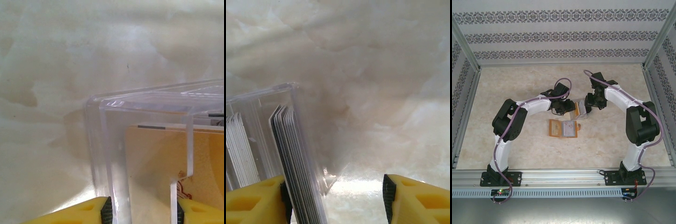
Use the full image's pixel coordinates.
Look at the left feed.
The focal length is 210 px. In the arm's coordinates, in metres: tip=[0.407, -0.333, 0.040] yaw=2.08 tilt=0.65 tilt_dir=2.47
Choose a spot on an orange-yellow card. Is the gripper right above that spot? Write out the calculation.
Orange-yellow card: pixel (219, 172)
Spot straight below the gripper: (118, 187)
Gap right in the image ≈ 0.022 m
Gap up in the image ≈ 0.020 m
Image right, in the arm's axes = (cos(yaw), sin(yaw)) = (cos(2.08), sin(2.08)) = (-0.487, 0.873)
Image up, in the arm's axes = (-sin(yaw), cos(yaw)) = (-0.873, -0.487)
Move = gap right × image right + gap up × image up = 0.022 × (-0.487, 0.873) + 0.020 × (-0.873, -0.487) = (-0.028, 0.009) m
Goal = tip + move = (0.407, -0.333) + (-0.028, 0.009) = (0.379, -0.324) m
Length of the move = √((-0.028)² + 0.009²) = 0.029 m
Lined up (within 0.02 m)? 0.029 ≥ 0.02, so no
